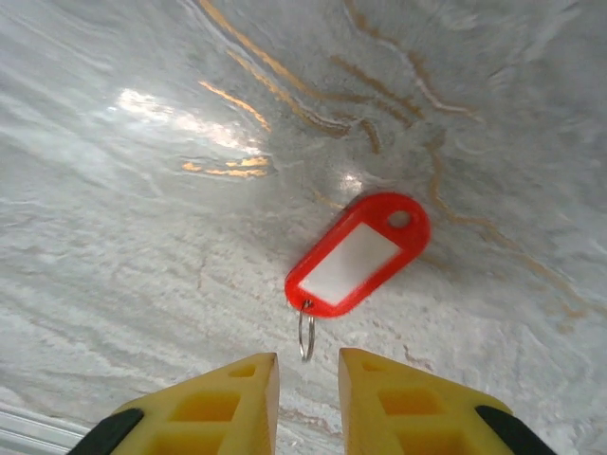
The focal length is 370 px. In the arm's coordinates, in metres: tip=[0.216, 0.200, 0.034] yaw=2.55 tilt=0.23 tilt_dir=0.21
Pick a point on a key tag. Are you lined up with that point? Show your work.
Key tag: pixel (380, 232)
Spot straight below the gripper: (319, 303)
Gap right in the picture ~ 0.015 m
Gap up in the picture ~ 0.027 m
Picture right, in the arm's axes = (cos(yaw), sin(yaw)) = (cos(2.55), sin(2.55)) = (-0.830, 0.558)
Picture up, in the arm's axes = (-sin(yaw), cos(yaw)) = (-0.558, -0.830)
Move = gap right * picture right + gap up * picture up = 0.015 * (-0.830, 0.558) + 0.027 * (-0.558, -0.830) = (-0.028, -0.014) m
Target = tip + move = (0.216, 0.200) + (-0.028, -0.014) = (0.188, 0.186) m
Length of the move = sqrt((-0.028)**2 + (-0.014)**2) = 0.031 m
Lined up (within 0.02 m)? 0.031 >= 0.02, so no
